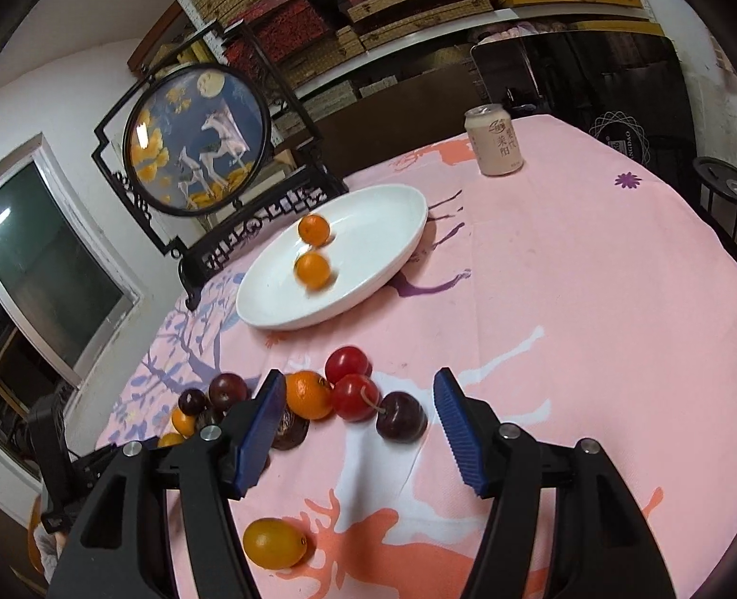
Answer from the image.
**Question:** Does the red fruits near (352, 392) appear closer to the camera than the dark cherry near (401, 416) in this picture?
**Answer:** No

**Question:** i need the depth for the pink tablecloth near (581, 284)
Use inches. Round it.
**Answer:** Along the camera's viewing axis, the pink tablecloth near (581, 284) is 7 in out.

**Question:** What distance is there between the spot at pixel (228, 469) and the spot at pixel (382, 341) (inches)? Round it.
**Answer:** From the spot at pixel (228, 469) to the spot at pixel (382, 341) it is 7 in.

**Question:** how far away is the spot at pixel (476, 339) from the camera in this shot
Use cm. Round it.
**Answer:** The spot at pixel (476, 339) has a depth from the camera of 19 cm.

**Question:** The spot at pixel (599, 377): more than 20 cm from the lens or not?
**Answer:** No

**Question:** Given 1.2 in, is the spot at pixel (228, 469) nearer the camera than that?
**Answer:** No

